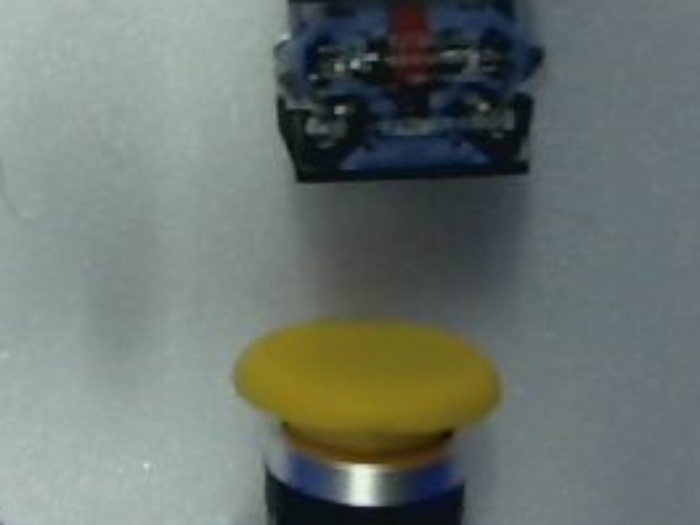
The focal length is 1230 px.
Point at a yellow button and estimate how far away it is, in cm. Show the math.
Location: (359, 388)
Endpoints: (239, 389), (499, 389)
Span in pixels = 499 - 239 = 260 px
Real span ≈ 3.8 cm
Depth = focal length × real span / span in pixels = 1230 × 3.8 / 260 = 18.0 cm
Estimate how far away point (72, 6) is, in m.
0.195
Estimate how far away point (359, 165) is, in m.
0.168
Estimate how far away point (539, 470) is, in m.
0.200
